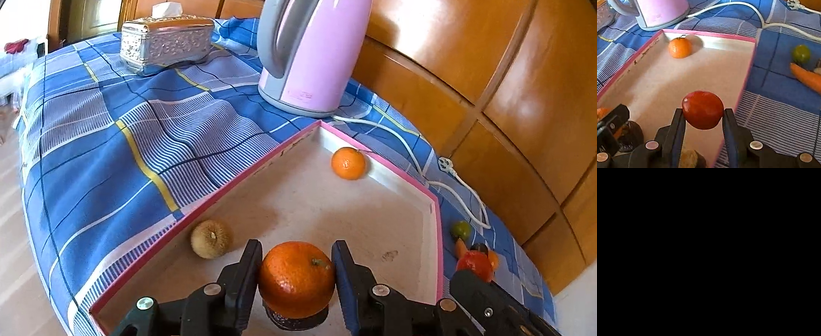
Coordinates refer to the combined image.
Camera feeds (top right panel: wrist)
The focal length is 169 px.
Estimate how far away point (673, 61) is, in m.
0.290
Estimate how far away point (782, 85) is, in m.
0.226
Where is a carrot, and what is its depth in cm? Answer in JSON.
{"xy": [820, 82], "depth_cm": 19.4}
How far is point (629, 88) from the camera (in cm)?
25.6
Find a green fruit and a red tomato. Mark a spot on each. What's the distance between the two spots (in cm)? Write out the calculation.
Green fruit: pixel (802, 54), depth ≈ 23.6 cm
Red tomato: pixel (703, 110), depth ≈ 11.1 cm
Gap across the image ≈ 16.7 cm
Depth gap = 23.6 - 11.1 = 12.5 cm
Total distance = sqrt(gap across the image^2 + depth gap^2) = sqrt(16.7^2 + 12.5^2) = 20.9 cm
